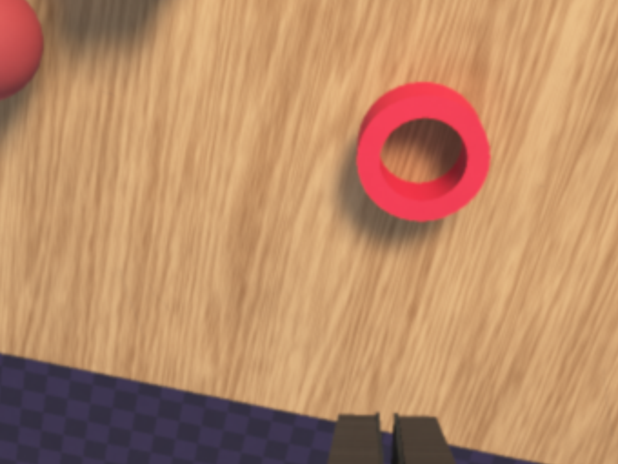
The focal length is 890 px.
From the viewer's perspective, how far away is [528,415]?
1.276ft

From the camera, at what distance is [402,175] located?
34.6 cm

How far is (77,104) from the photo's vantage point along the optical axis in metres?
0.34

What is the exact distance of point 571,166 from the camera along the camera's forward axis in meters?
0.34

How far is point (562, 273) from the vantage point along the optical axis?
36.0 centimetres

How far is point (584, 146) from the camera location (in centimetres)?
33.8

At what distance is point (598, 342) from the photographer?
0.37m

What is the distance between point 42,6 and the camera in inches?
12.84
